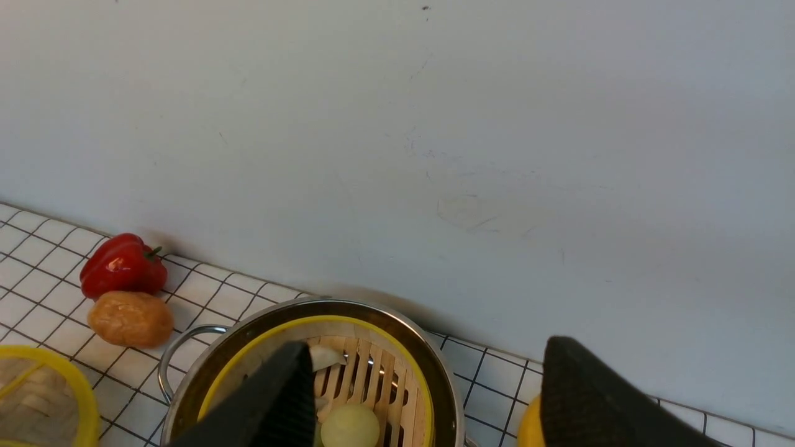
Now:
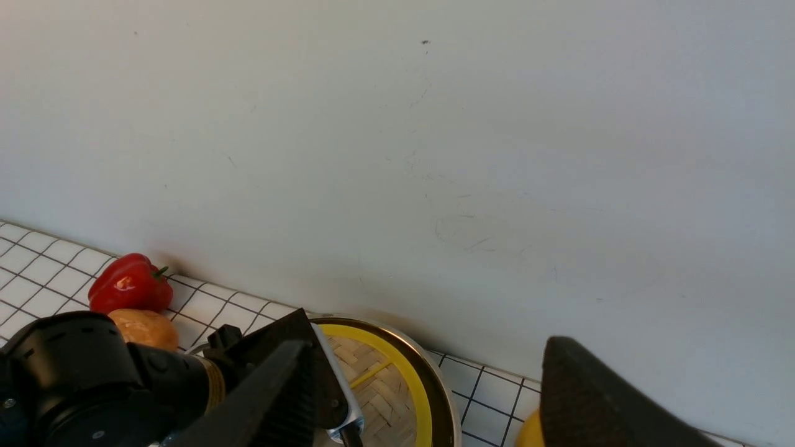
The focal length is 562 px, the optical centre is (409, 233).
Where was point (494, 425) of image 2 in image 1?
[498, 408]
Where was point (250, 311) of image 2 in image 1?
[247, 292]
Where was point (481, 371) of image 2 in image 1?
[483, 353]
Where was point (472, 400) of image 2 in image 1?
[475, 382]
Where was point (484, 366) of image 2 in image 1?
[487, 348]
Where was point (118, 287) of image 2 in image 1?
[110, 268]
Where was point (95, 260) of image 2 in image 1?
[87, 240]
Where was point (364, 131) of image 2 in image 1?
[361, 106]
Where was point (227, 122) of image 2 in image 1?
[216, 96]
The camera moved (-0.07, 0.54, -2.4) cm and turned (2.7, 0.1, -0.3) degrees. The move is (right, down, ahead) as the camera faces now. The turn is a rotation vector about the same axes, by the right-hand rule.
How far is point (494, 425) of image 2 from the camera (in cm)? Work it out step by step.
Same point in image 1: (498, 408)
Lens distortion: small
Without the rotation = (498, 408) rotated by (-2.7, -0.1, 0.3) degrees = (497, 438)
Parallax in y = 438 - 425 = 13 px
Pixels from centre = 438 - 233 = 205 px
Depth = (focal length × move down - pixels from centre × move ahead) / parallax = (562 × 0.54 - 205 × (-2.4)) / 13 = (303.48 - (-492)) / 13 = 795.48 / 13 = 61.2 cm
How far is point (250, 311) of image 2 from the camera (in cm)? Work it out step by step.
Same point in image 1: (247, 292)
Lens distortion: small
Without the rotation = (247, 292) rotated by (-2.7, -0.1, 0.3) degrees = (245, 318)
Parallax in y = 318 - 311 = 7 px, too small to triangulate
Estimated depth ≈ 74.2 cm
